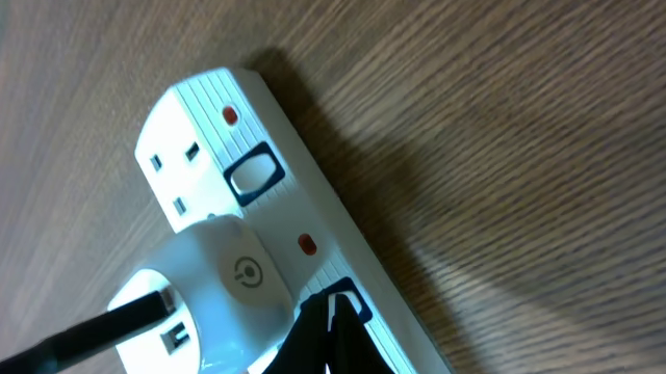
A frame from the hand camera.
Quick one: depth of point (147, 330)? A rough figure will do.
0.09 m

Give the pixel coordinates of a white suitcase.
I can't see the white suitcase here.

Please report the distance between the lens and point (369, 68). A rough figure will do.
0.11 m

